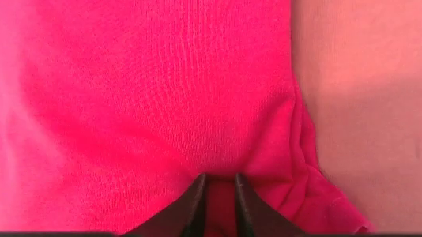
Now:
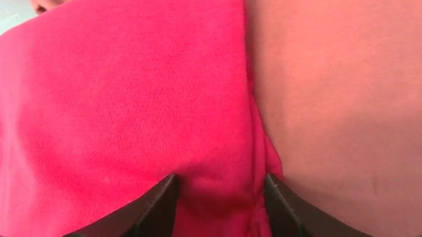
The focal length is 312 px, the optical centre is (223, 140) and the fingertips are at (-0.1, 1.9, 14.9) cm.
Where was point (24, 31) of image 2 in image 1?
out of view
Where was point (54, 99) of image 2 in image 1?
[71, 61]
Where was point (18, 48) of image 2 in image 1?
out of view
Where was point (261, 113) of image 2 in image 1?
[297, 78]
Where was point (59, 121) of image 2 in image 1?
[80, 87]
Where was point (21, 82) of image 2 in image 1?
[23, 39]
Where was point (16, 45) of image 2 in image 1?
out of view
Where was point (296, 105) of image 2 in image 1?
[335, 68]
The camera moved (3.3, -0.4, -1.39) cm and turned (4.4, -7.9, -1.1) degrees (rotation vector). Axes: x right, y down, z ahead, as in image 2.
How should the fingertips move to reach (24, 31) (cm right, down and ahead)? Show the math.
Same point in image 1: out of view, so can't triangulate
Depth by eye ≈ 16.6 cm
Right of the camera ≈ -10.8 cm
Down from the camera ≈ -5.9 cm
Offset = (right, down, depth) - fingertips = (-10.8, -5.9, 16.6) - (-0.1, 1.9, 14.9) = (-10.7, -7.8, 1.7) cm
Between the fingers? no
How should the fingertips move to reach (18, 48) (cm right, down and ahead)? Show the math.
Same point in image 1: out of view, so can't triangulate
Depth by eye ≈ 16.2 cm
Right of the camera ≈ -10.8 cm
Down from the camera ≈ -4.9 cm
Offset = (right, down, depth) - fingertips = (-10.8, -4.9, 16.2) - (-0.1, 1.9, 14.9) = (-10.7, -6.8, 1.3) cm
Between the fingers? no
